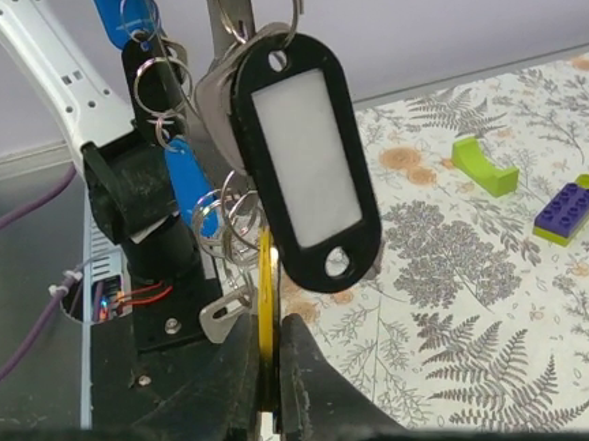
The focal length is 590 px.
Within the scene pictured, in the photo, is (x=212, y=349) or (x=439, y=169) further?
(x=439, y=169)

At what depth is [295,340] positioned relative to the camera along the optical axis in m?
0.121

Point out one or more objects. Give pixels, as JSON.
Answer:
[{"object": "black key tag", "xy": [301, 159]}]

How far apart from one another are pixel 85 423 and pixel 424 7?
26.33 inches

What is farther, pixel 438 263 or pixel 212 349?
pixel 438 263

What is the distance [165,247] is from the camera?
0.519m

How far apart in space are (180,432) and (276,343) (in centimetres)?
5.0

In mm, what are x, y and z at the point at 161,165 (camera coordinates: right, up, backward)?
(-106, 44, -470)

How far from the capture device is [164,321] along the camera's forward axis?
512mm

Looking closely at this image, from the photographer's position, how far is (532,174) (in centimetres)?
61.9

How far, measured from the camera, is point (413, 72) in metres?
0.873

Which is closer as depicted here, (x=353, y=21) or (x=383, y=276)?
(x=383, y=276)

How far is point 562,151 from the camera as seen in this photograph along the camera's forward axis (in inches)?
25.29

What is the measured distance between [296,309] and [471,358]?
0.494ft

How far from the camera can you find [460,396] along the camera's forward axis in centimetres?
43.2

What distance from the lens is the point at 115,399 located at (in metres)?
0.459

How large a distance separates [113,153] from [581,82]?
0.578m

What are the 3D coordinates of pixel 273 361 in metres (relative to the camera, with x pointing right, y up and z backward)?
(-0.004, -0.026, -0.107)
